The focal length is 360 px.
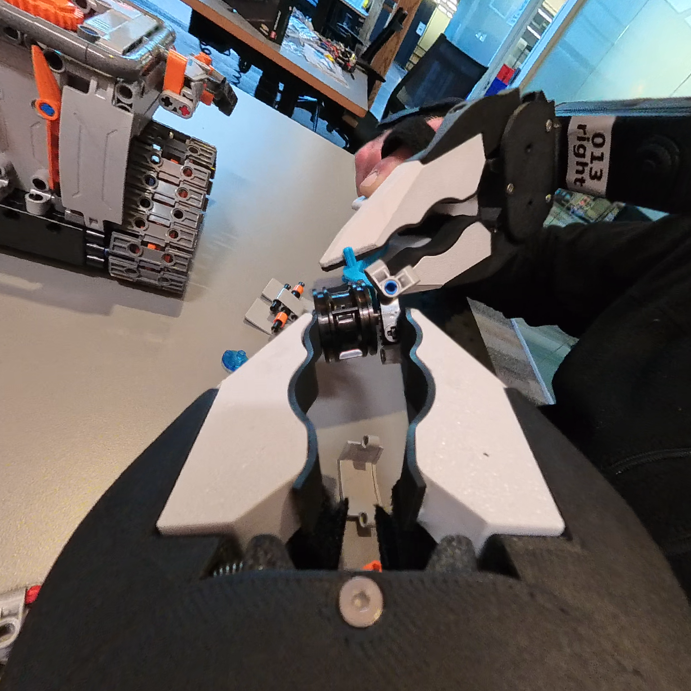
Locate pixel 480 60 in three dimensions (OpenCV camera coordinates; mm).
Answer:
(1720, -3588, 4527)

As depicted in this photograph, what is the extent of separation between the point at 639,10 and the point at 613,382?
4241 millimetres

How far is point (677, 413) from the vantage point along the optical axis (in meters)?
0.23

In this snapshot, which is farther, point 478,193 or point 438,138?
point 478,193

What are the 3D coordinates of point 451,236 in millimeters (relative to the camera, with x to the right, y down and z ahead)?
(58, -59, 194)

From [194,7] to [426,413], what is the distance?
68.20 inches

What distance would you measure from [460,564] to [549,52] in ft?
15.02

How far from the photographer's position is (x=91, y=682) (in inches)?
1.71

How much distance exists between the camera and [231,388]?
0.310ft

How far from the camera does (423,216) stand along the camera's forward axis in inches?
6.82

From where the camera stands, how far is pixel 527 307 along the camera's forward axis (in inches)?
16.65

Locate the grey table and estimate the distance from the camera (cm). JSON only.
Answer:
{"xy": [49, 386], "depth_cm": 16.9}

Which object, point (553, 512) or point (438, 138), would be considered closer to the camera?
point (553, 512)

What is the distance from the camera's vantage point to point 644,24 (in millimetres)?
2725

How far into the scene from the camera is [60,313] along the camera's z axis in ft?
0.64

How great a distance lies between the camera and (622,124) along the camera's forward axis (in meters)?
0.17

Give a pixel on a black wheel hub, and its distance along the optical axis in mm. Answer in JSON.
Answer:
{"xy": [345, 327], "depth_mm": 131}

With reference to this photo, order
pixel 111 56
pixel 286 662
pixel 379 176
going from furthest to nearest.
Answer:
pixel 379 176 > pixel 111 56 > pixel 286 662

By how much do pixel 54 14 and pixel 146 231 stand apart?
8.7 centimetres
